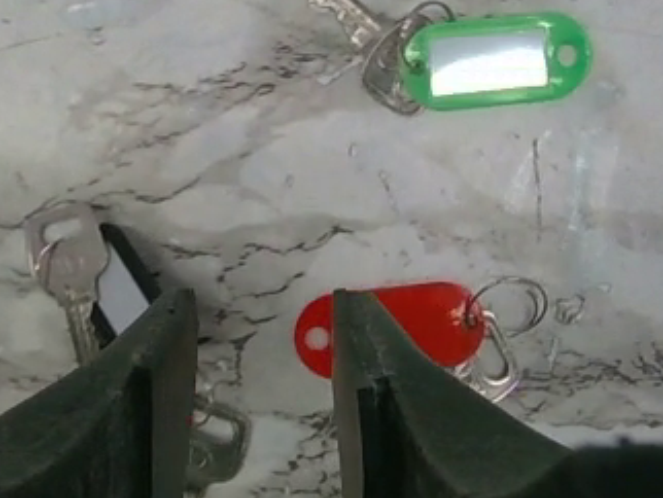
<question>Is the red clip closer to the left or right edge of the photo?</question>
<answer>right</answer>
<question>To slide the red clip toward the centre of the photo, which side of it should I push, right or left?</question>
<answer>right</answer>
